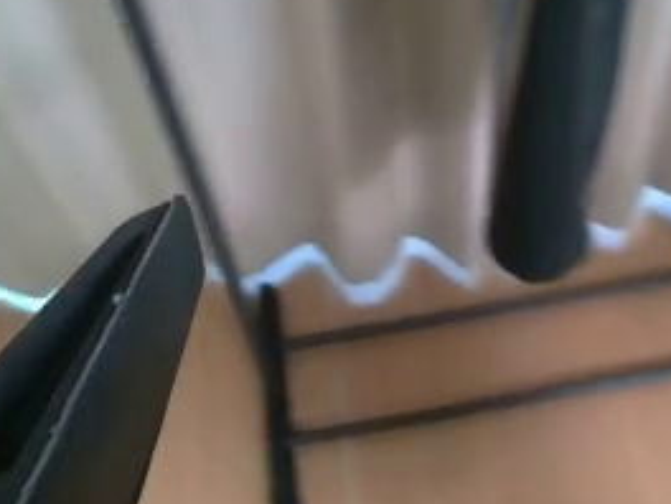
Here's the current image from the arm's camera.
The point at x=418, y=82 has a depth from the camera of 44.8 inches.
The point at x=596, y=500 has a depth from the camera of 45.9 inches.
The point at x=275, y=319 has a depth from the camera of 55.8 inches.
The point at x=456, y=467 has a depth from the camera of 48.3 inches.
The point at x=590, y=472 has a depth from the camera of 46.8 inches.
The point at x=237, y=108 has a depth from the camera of 44.5 inches.
